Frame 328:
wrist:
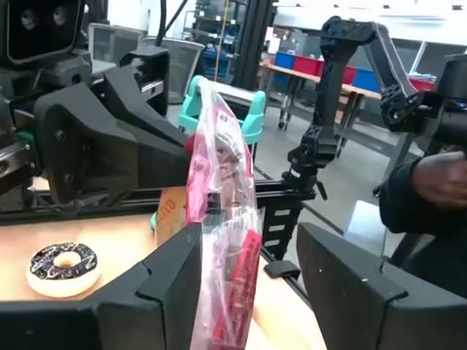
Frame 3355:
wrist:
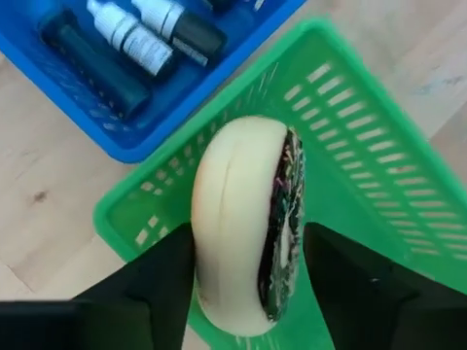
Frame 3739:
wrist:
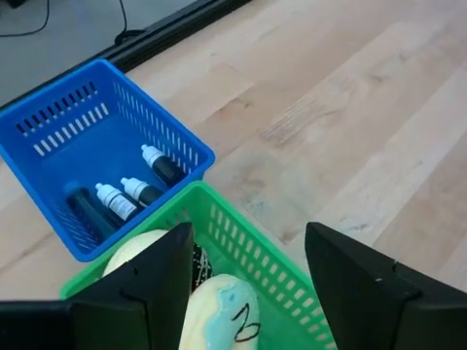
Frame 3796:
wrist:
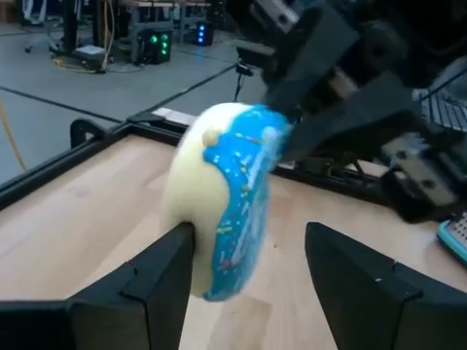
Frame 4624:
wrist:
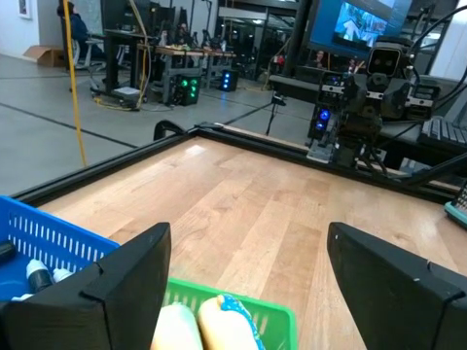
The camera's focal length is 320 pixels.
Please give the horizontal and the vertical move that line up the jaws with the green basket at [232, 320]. I'd say 3 millimetres left and 85 millimetres down.
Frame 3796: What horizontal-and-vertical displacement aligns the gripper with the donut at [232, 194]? 6 millimetres left and 17 millimetres up, roughly.
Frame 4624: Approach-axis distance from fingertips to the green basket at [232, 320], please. 48 millimetres in the pointing direction.
